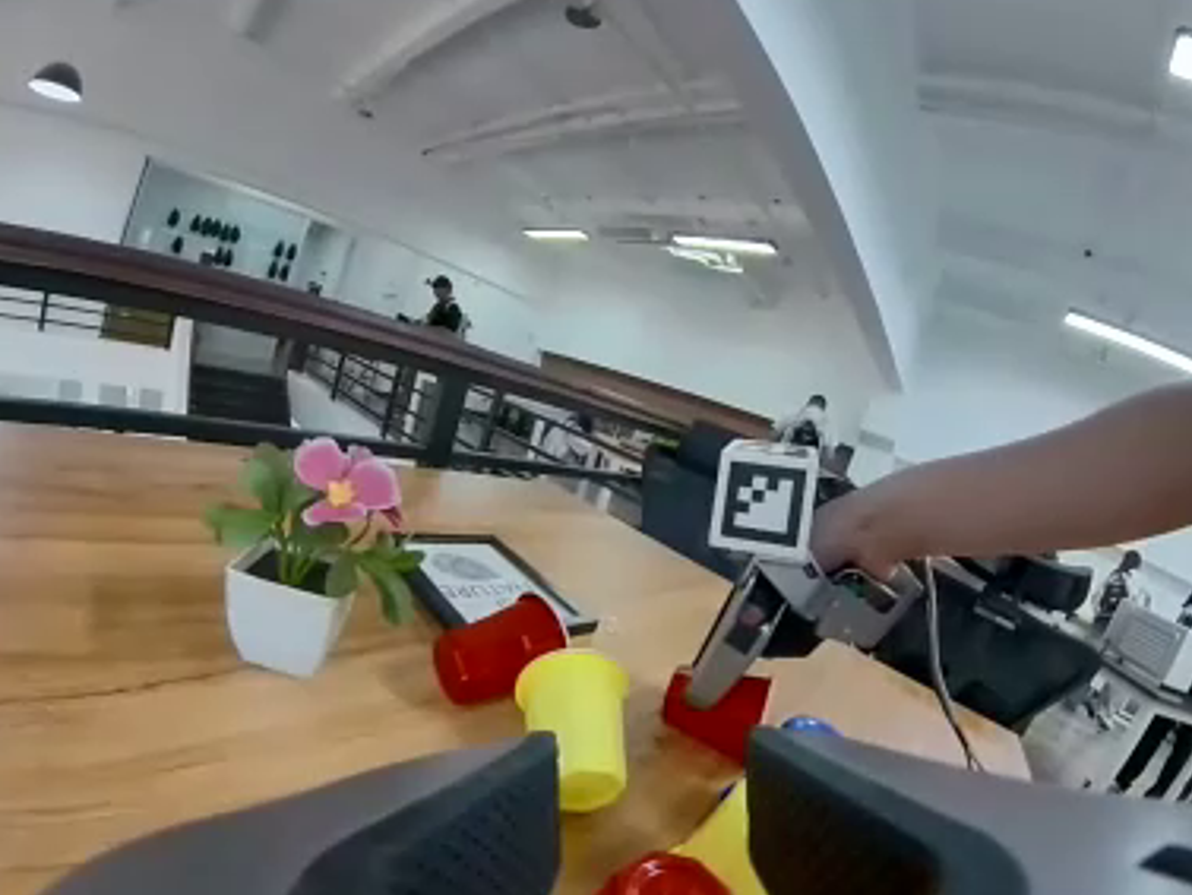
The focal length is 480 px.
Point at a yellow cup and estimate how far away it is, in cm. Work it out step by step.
Location: (567, 691)
Edge pixels: (572, 649), (572, 811)
Size in the image = 811 - 649 = 162 px
Real size ≈ 9.4 cm
Depth = focal length * real size / size in the image = 480 * 9.4 / 162 = 27.9 cm
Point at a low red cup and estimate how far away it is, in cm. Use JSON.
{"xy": [722, 725], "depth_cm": 33.0}
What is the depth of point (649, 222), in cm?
486.4
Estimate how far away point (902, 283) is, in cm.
292.0
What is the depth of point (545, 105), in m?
3.492
